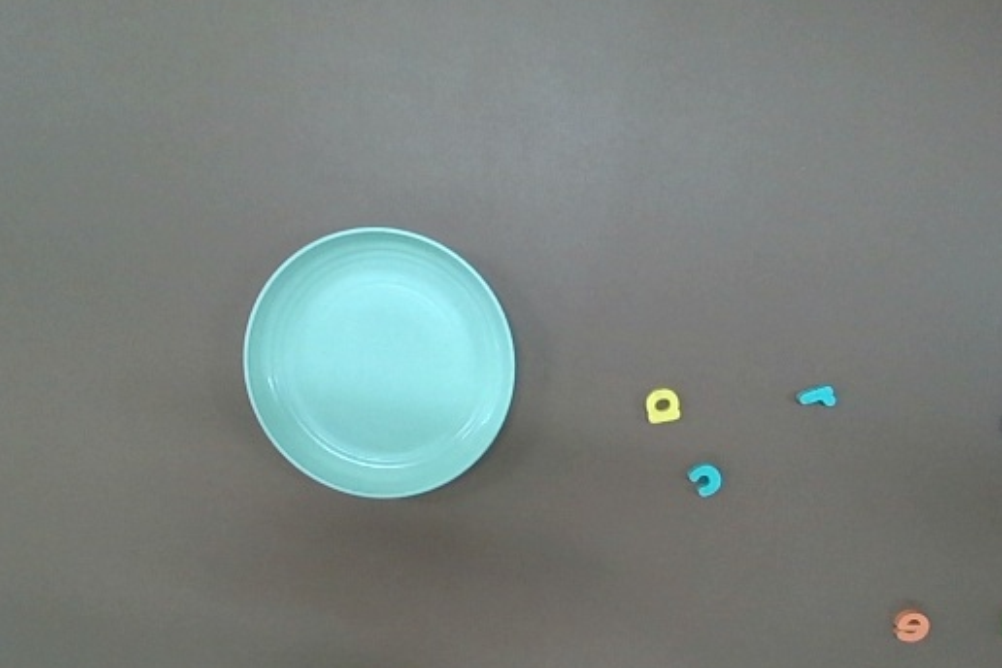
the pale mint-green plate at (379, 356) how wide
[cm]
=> Looks like 19.6 centimetres.
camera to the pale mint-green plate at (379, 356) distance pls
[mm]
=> The depth is 565 millimetres.
